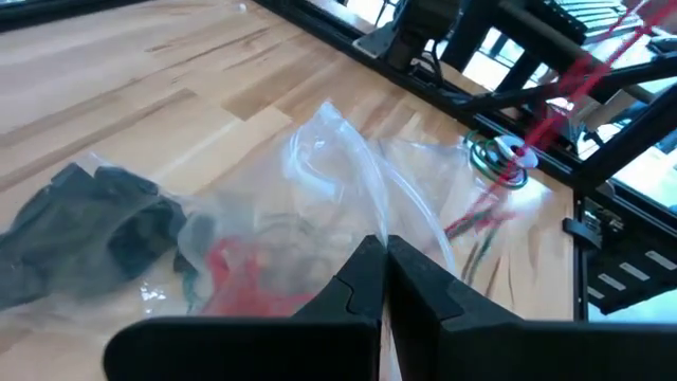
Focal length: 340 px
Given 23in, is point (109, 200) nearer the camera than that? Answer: Yes
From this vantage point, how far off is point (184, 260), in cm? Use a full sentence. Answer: Seen from the camera, point (184, 260) lies at a depth of 28.3cm.
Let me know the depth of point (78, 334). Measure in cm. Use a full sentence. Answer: The range from the camera to point (78, 334) is 23.2cm.
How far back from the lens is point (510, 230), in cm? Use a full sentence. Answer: Looking through the camera, point (510, 230) is about 44.4cm away.
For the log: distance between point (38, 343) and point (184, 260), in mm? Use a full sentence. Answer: Point (38, 343) and point (184, 260) sit about 101mm from each other.
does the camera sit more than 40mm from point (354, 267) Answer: Yes
